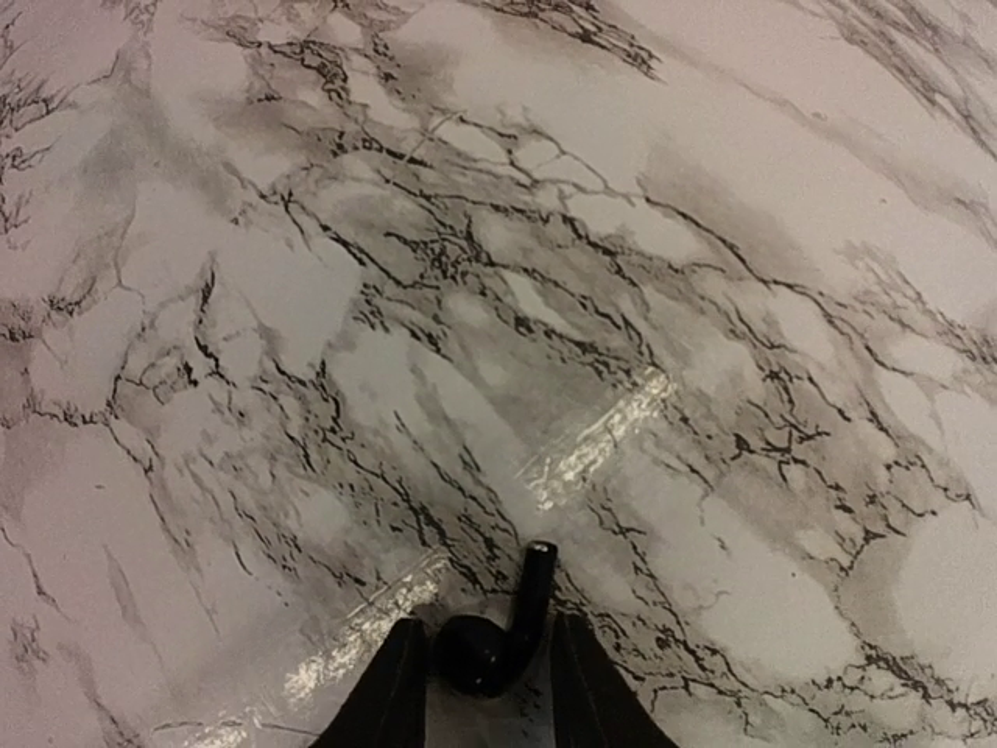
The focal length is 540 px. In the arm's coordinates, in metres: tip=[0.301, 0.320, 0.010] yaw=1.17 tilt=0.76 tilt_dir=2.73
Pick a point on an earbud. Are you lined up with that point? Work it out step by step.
Earbud: at (479, 658)
Spot straight below the gripper: (491, 641)
Offset right in the image ≈ -0.003 m
Offset up in the image ≈ -0.003 m
Image right, in the arm's axes = (cos(yaw), sin(yaw)) = (cos(1.17), sin(1.17)) = (0.390, 0.921)
Image up, in the arm's axes = (-sin(yaw), cos(yaw)) = (-0.921, 0.390)
Move = offset right × image right + offset up × image up = -0.003 × (0.390, 0.921) + (-0.003) × (-0.921, 0.390) = (0.002, -0.004) m
New position = tip + move = (0.301, 0.320) + (0.002, -0.004) = (0.303, 0.316) m
Distance to move = √(0.002² + (-0.004)²) = 0.004 m
Lined up (within 0.02 m)? 0.004 < 0.02, so yes
